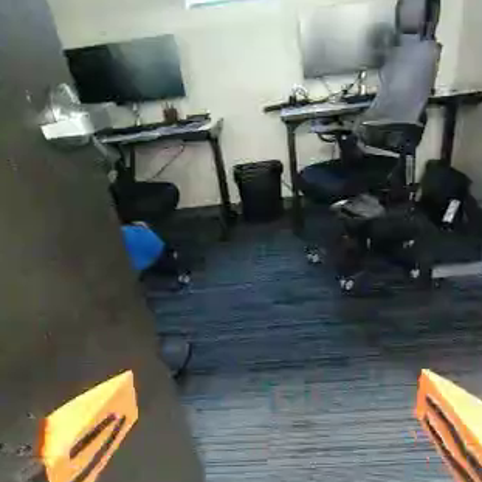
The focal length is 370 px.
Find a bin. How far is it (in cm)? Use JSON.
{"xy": [259, 188], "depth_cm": 276.6}
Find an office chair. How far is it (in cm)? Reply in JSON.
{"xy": [386, 106], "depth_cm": 174.6}
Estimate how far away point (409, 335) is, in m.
1.542
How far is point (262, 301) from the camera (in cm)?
190.2
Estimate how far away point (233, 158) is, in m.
2.887
